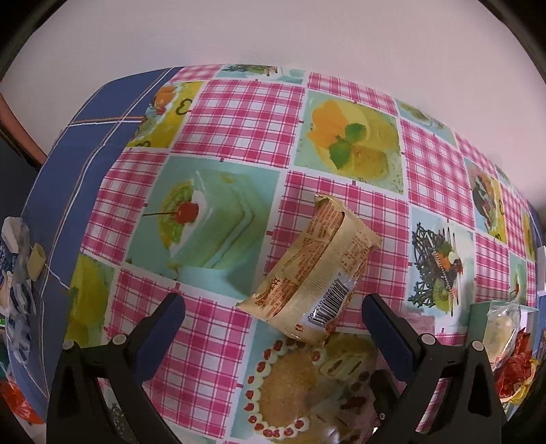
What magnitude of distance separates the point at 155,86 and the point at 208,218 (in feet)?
0.879

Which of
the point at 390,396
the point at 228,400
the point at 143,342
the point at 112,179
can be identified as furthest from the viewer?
the point at 112,179

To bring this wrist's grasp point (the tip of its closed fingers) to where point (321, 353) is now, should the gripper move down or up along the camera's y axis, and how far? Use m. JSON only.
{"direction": "down", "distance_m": 0.056}

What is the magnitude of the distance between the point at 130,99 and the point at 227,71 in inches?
6.56

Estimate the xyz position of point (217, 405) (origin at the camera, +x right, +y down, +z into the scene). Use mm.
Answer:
(-44, 135, 121)

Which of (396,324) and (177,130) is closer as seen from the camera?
(396,324)

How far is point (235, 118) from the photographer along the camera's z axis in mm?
198

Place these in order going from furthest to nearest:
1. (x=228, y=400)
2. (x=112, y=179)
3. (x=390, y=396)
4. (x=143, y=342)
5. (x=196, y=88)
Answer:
(x=196, y=88) → (x=112, y=179) → (x=228, y=400) → (x=390, y=396) → (x=143, y=342)

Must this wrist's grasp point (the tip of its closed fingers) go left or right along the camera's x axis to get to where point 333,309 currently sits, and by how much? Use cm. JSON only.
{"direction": "right", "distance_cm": 3.9}

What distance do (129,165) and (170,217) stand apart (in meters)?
0.094

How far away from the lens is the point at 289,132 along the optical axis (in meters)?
0.193

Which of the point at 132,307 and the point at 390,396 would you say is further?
the point at 132,307

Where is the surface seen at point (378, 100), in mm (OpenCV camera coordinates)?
(144, -181, 213)

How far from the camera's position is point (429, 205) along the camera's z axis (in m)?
0.177

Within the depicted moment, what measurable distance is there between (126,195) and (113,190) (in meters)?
0.024

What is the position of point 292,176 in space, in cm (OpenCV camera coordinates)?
(1.8, -5.1, 18.0)

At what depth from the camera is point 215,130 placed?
195 mm

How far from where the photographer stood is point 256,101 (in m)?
0.203

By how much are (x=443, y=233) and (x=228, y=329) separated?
229mm

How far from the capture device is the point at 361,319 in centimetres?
14.6

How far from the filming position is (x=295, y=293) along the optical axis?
11.7 cm

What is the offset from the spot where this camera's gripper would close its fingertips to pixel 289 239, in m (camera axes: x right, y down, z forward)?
(0.014, -0.030, 0.034)

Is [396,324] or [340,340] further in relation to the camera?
[340,340]

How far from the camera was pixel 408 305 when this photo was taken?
14.8 cm

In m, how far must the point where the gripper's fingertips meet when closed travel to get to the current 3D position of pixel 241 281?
0.033

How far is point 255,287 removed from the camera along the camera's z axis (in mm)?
153

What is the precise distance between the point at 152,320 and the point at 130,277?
0.333 feet
